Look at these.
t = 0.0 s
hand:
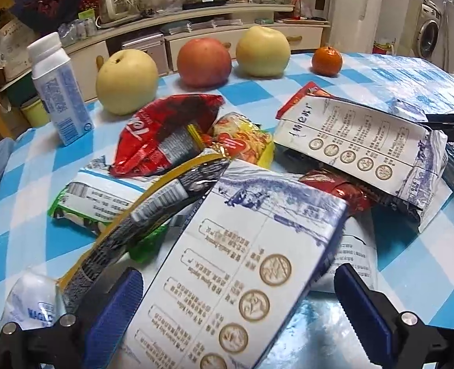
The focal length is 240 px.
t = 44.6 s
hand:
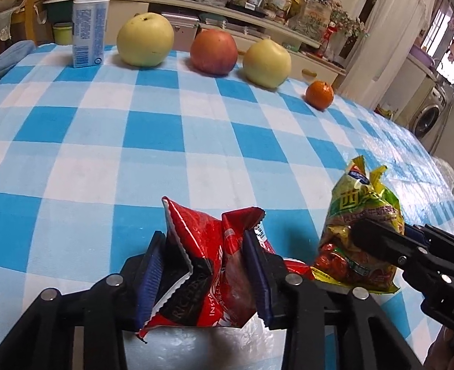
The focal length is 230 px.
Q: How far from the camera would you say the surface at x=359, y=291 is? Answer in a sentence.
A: The surface at x=359, y=291 appears at a camera distance of 6.8 centimeters.
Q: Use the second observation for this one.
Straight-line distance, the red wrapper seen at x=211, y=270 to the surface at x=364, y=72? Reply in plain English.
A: Straight-line distance, the red wrapper seen at x=211, y=270 to the surface at x=364, y=72: 193.0 centimeters.
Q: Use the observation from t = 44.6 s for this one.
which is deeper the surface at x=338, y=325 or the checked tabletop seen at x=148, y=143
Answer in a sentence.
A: Of the surface at x=338, y=325 and the checked tabletop seen at x=148, y=143, the one farther from the camera is the checked tabletop seen at x=148, y=143.
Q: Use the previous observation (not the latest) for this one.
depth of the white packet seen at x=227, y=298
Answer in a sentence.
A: The white packet seen at x=227, y=298 is at a depth of 7.6 centimeters.
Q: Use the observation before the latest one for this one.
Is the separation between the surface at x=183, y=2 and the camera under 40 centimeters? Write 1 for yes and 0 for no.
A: 0
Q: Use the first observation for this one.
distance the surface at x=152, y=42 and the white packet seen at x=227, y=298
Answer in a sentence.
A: The Euclidean distance from the surface at x=152, y=42 to the white packet seen at x=227, y=298 measures 125.8 centimeters.
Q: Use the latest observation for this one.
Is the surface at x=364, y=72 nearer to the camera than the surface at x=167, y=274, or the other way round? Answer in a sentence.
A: Measured from the camera, the closer of the surface at x=167, y=274 and the surface at x=364, y=72 is the surface at x=167, y=274.
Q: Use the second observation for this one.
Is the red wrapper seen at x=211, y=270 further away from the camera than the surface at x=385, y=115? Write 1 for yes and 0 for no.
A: 0
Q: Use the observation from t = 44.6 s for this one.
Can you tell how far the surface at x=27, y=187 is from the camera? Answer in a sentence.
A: From where the picture was taken, the surface at x=27, y=187 is about 12.1 centimeters away.
